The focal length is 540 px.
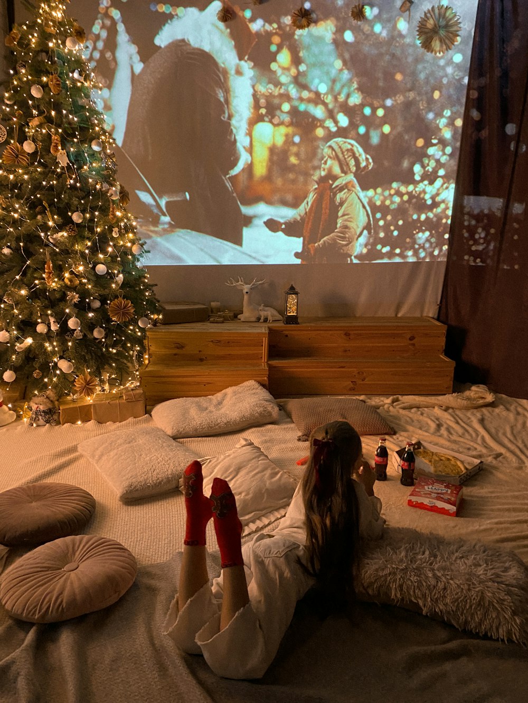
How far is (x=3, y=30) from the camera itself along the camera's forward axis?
134 inches

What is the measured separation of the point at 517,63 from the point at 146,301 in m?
2.75

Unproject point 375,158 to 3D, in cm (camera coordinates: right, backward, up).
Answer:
(80, -390, 138)

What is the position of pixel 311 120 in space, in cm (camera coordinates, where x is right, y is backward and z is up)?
(34, -381, 162)

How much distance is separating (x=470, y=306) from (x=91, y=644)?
10.7 feet

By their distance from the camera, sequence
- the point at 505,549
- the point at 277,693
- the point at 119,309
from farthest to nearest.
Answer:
the point at 119,309, the point at 505,549, the point at 277,693

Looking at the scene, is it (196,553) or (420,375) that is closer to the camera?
(196,553)

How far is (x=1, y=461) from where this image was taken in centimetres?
260

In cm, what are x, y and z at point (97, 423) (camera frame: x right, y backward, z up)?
(-94, -307, -41)

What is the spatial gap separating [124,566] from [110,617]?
6.1 inches

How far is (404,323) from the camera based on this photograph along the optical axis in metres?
3.82

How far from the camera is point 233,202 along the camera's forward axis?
3.92 m

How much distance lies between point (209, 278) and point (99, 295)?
3.46ft

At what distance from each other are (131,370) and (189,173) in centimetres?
146

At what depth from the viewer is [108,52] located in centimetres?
364

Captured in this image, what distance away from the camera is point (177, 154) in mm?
3809

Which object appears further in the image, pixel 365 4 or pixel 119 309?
pixel 365 4

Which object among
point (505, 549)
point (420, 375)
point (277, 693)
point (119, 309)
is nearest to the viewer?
point (277, 693)

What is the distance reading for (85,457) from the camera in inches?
104

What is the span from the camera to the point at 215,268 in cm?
398

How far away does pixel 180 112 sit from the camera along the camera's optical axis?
3.76m

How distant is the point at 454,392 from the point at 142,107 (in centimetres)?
291
